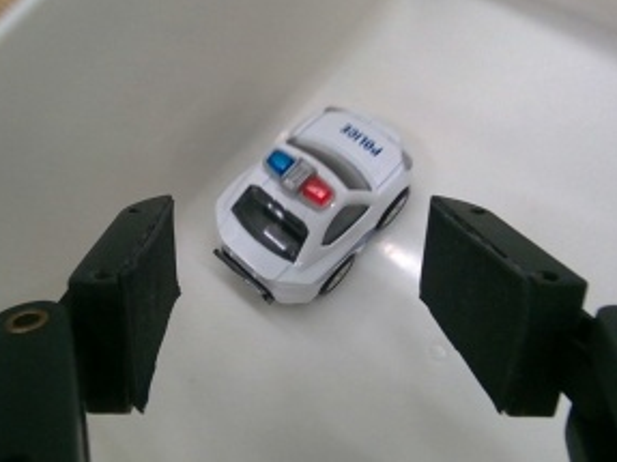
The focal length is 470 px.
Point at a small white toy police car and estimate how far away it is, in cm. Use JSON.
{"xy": [302, 209], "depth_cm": 12.8}
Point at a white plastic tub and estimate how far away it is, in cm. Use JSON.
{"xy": [527, 54], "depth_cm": 16.6}
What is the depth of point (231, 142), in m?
0.16
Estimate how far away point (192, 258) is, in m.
0.17
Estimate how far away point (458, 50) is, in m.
0.17
